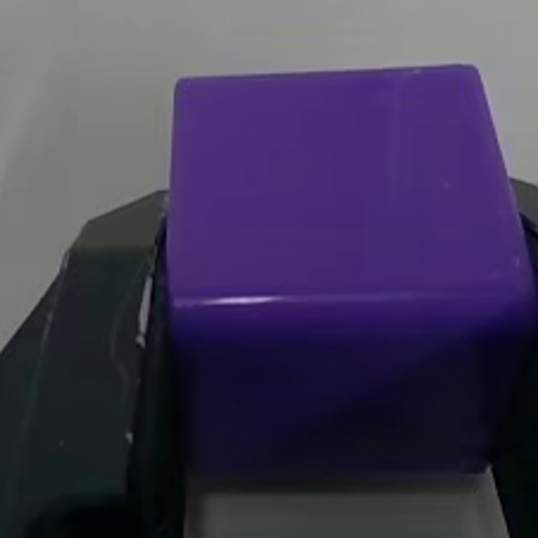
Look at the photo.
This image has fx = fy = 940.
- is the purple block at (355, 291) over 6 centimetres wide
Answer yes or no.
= No.
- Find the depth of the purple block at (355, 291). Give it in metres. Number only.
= 0.071
